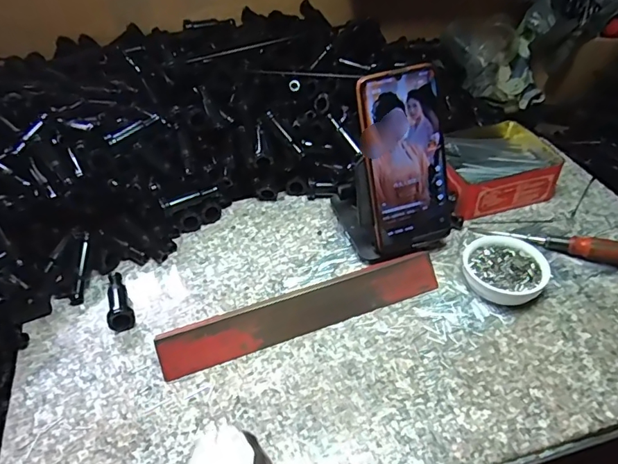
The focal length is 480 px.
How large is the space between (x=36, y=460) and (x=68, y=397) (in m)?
0.05

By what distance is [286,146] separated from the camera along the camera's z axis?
1.814 feet

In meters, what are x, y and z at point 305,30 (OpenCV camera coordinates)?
(-0.005, -0.287, 0.688)

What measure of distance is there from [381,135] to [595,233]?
26.4 centimetres

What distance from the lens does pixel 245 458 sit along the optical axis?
1.145 feet

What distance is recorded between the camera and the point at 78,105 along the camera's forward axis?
21.76 inches

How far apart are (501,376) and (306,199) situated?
0.938 feet

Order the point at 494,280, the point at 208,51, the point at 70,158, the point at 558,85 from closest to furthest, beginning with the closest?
the point at 494,280 → the point at 70,158 → the point at 208,51 → the point at 558,85

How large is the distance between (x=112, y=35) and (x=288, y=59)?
0.25 m

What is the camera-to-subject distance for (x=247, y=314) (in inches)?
16.61

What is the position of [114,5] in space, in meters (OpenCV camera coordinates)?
(-0.261, -0.303, 0.637)

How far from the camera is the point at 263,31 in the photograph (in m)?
0.66

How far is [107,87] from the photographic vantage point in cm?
57.1

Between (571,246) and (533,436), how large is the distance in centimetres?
20.8

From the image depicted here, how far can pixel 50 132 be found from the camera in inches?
20.04

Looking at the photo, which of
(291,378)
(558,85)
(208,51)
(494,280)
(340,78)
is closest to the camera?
(291,378)

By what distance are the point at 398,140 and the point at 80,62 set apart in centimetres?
44.6

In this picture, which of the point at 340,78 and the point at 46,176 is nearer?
the point at 46,176

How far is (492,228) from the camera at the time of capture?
0.53 meters

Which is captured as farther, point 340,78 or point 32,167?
point 340,78

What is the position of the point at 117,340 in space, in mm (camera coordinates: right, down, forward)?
(-175, 99, 432)

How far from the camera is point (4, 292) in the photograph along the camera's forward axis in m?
0.42

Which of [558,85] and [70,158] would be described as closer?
[70,158]
